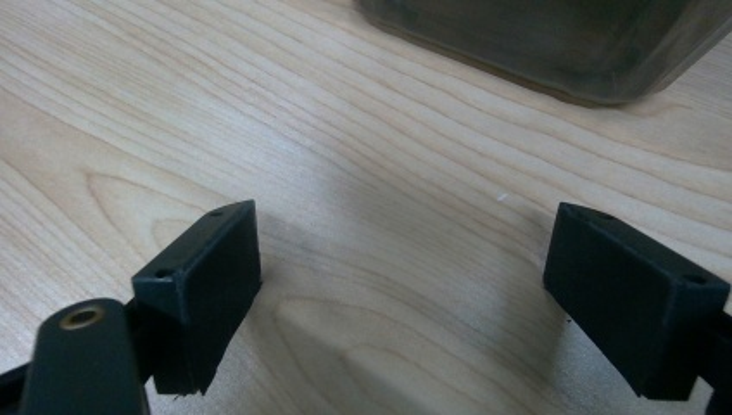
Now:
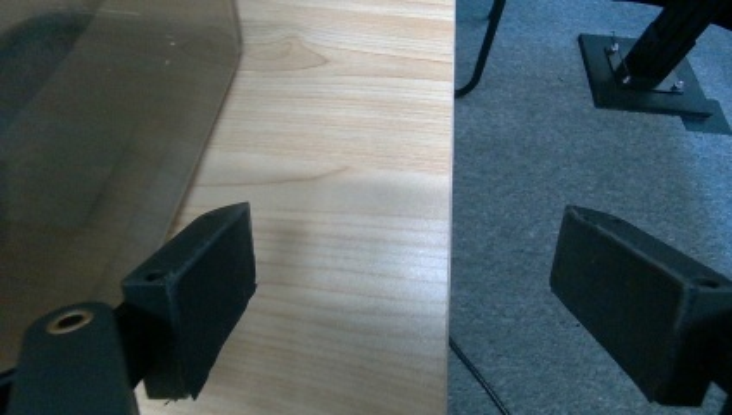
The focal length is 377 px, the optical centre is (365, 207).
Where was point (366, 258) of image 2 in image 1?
out of view
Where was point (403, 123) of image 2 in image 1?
out of view
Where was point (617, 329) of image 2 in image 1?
on the gripper
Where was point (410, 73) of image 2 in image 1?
out of view
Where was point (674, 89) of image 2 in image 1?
out of view
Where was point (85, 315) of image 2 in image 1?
on the gripper
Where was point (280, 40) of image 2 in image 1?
out of view
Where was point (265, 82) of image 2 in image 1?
out of view
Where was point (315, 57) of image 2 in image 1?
out of view
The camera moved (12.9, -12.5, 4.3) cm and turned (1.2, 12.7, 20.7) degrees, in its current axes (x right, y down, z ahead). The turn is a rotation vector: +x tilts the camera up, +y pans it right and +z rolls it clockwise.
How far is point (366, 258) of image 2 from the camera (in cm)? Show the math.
Same point in image 1: out of view, so can't triangulate
Estimated depth ≈ 13.2 cm
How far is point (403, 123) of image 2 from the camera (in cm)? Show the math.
Same point in image 1: out of view, so can't triangulate
Estimated depth ≈ 16.3 cm
